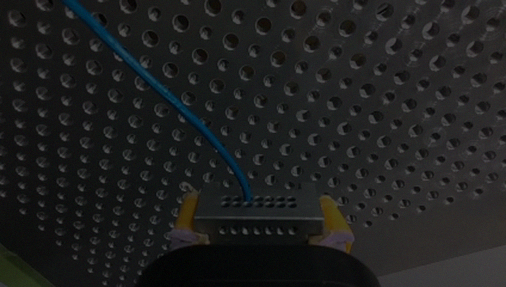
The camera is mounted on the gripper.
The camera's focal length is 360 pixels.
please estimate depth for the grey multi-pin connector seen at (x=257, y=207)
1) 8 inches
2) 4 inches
2
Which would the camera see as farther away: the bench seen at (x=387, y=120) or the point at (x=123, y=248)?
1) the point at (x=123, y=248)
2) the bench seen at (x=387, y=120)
1
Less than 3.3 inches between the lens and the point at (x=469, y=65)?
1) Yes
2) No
2
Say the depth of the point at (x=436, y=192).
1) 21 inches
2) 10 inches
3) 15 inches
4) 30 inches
2
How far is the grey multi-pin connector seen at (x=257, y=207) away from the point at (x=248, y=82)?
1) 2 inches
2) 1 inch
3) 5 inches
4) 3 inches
3
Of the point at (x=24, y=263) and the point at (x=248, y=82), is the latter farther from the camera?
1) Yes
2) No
2
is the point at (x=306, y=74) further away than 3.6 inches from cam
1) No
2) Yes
2
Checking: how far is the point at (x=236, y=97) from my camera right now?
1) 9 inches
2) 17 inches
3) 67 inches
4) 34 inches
1
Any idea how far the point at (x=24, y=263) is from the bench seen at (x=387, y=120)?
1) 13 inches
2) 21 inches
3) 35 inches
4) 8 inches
1
